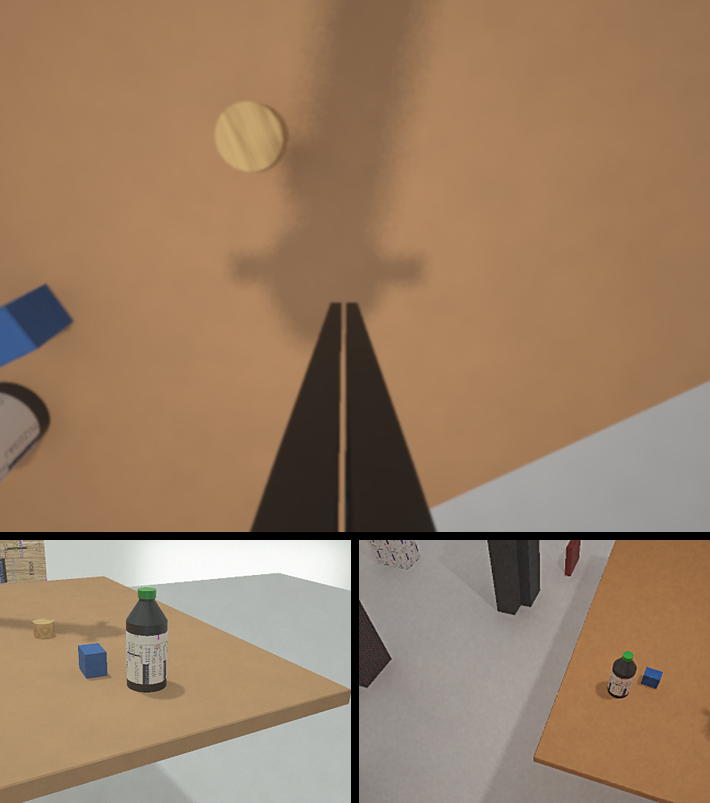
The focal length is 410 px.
Question: what is distance of the cylinder at (x=250, y=136) to the camera
Give it in m. Use a full sentence.
Answer: The camera sees the cylinder at (x=250, y=136) at a depth of 0.265 m.

Question: If I'm looking through this camera, how far away is the surface at (x=523, y=126), in m? Use a full sentence.
Answer: From the viewpoint of this photo, the surface at (x=523, y=126) is 0.304 m away.

Question: Compare the depth of the block at (x=12, y=330) and the surface at (x=688, y=300). Which is farther? Use a full sentence.
Answer: Of the block at (x=12, y=330) and the surface at (x=688, y=300), the more distant from the viewpoint is the surface at (x=688, y=300).

